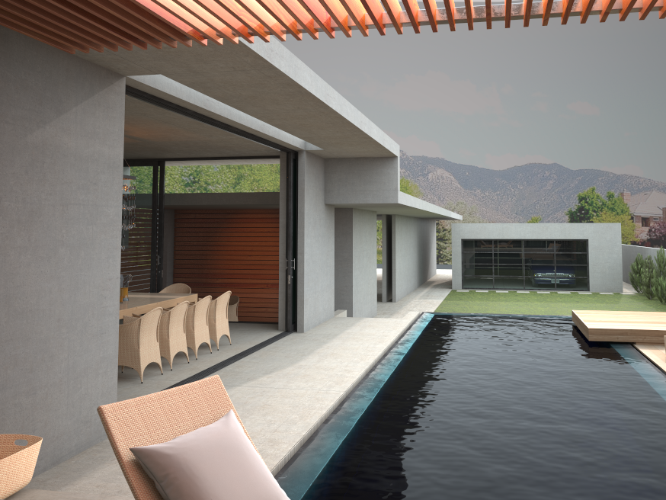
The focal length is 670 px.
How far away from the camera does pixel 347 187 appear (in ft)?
44.1

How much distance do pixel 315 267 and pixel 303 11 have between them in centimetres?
918

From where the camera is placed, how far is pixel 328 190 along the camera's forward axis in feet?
44.4

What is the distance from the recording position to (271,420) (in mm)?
6730

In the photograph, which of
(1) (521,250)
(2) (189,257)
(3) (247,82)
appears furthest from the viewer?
(1) (521,250)

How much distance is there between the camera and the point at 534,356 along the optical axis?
9.93 metres

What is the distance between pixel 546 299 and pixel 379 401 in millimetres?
18089

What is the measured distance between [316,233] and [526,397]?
627 centimetres

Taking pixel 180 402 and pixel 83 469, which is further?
pixel 83 469

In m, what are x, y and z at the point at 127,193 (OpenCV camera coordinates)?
(-4.19, -1.15, 13.86)

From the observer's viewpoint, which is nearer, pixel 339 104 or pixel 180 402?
pixel 180 402

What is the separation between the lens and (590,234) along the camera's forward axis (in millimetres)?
27176

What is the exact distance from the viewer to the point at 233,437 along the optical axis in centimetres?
304

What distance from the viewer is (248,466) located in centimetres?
296

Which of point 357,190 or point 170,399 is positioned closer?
point 170,399

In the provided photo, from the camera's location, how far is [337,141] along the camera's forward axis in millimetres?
10888

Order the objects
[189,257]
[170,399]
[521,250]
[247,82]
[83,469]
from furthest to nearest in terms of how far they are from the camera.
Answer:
[521,250] → [189,257] → [247,82] → [83,469] → [170,399]

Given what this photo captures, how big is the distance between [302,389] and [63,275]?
11.0 ft

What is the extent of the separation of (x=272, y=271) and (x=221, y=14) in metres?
13.4

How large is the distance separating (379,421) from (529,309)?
51.0ft

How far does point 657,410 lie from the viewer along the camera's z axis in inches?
275

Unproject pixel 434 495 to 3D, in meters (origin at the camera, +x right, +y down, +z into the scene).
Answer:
(0.71, 1.69, 4.87)

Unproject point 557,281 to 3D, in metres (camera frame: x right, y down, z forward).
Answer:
(9.23, 1.29, 27.69)
